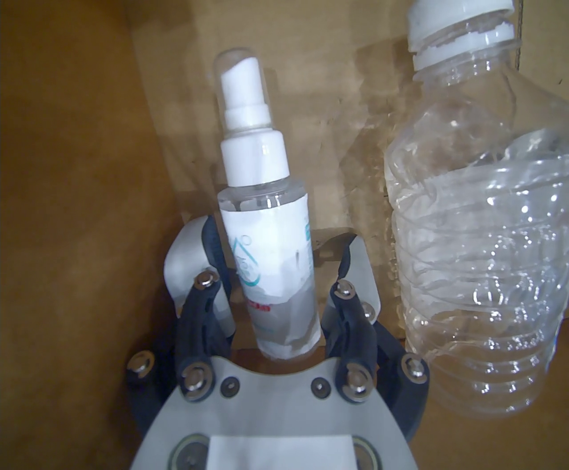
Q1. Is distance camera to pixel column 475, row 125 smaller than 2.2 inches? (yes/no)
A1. No.

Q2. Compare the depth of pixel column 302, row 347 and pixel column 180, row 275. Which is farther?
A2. pixel column 302, row 347

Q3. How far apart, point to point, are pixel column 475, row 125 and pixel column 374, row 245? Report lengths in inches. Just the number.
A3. 3.2

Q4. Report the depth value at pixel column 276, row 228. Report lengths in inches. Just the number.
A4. 3.8

